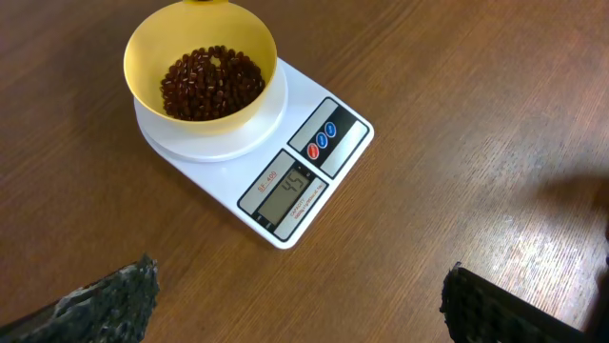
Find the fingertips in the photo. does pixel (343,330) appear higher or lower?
lower
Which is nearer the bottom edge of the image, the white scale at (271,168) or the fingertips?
the fingertips
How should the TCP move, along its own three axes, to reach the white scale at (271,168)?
3 centimetres to the left, 5 centimetres down, 19 centimetres forward
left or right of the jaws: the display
left
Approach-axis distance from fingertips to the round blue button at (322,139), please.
21 centimetres
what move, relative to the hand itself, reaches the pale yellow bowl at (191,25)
10 centimetres to the left, 7 centimetres up, 24 centimetres forward
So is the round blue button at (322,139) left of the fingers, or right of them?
right
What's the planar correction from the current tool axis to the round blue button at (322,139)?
2 centimetres to the right, 3 centimetres down
